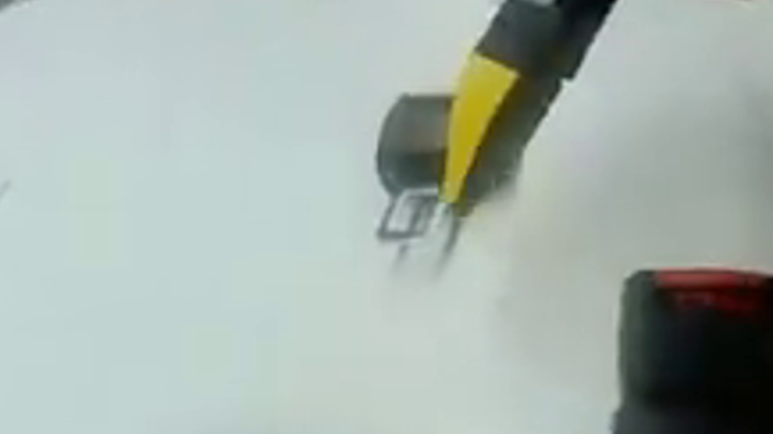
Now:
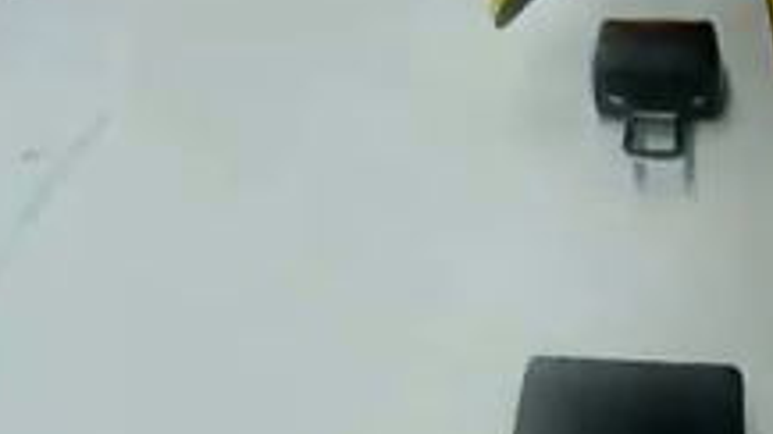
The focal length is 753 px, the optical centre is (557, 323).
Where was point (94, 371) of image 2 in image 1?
out of view
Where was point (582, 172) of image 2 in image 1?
[371, 237]
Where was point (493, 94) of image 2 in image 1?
[323, 159]
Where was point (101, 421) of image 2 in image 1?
out of view
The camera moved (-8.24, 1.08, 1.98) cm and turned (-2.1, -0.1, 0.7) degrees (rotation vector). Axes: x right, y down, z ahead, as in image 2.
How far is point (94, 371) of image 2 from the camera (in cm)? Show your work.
In image 1: out of view, so can't triangulate
Estimated depth ≈ 22.4 cm
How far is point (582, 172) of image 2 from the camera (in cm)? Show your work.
In image 1: (371, 237)
Lens distortion: small
Corrected for the turn = (371, 237) rotated by (2.1, 0.1, -0.7) degrees = (370, 211)
Parallax in x = 370 - 582 = -212 px
Pixels from centre = 370 - 557 = -187 px
Depth = (focal length * move right - pixels from centre * move ahead) / parallax = (753 * (-8.24) - (-187) * 1.98) / (-212) = (-6204.72 - (-370.26)) / (-212) = -5834.46 / (-212) = 27.5 cm
